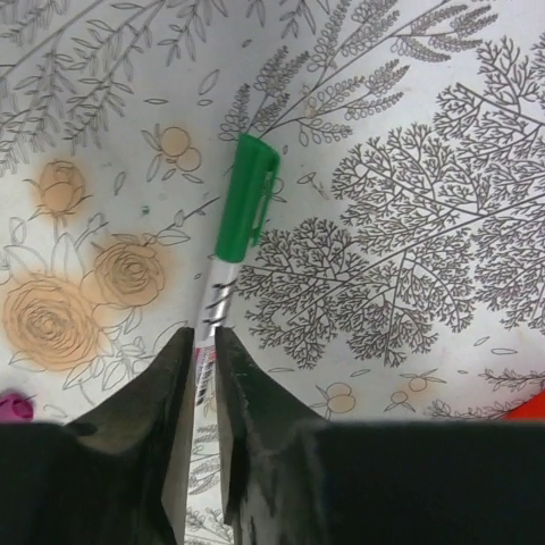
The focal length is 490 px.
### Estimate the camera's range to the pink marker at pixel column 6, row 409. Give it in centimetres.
21.0 cm

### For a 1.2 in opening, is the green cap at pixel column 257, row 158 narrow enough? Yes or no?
yes

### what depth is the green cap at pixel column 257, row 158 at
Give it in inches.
6.2 in

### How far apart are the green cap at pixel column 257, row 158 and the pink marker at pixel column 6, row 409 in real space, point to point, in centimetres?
14.9 cm

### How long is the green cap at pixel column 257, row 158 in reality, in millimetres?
43 mm

